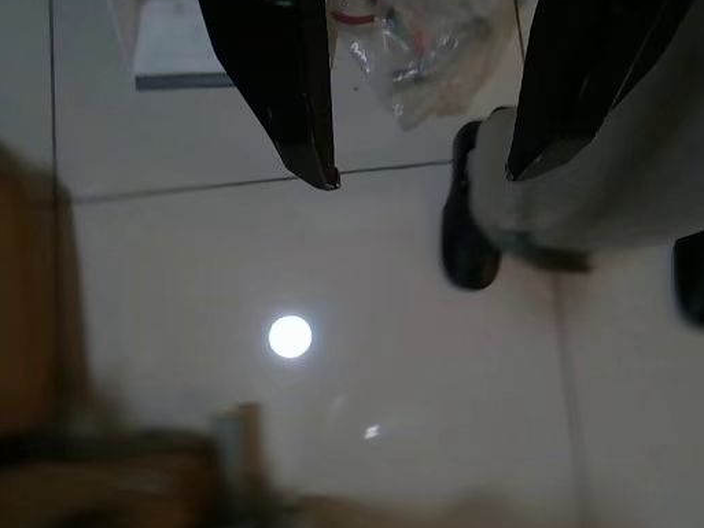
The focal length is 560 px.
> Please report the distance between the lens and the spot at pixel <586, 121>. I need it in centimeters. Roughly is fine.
8
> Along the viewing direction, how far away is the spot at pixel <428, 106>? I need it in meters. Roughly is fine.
0.56
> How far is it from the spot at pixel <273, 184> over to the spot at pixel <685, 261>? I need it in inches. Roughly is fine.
18
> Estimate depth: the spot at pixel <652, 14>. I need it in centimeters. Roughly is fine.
7
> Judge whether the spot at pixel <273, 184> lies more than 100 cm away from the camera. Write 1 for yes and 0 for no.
0
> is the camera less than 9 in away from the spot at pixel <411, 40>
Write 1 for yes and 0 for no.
0
